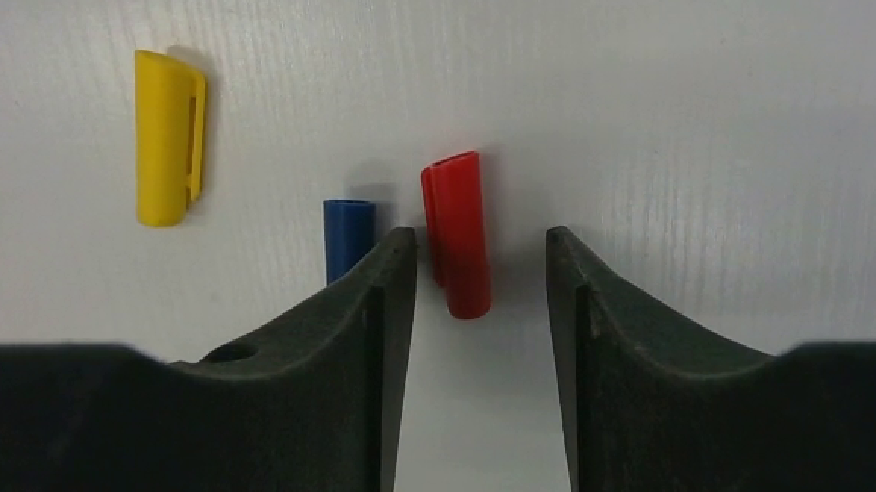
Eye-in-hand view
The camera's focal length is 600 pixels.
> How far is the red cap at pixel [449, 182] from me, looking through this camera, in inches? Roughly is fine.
5 inches
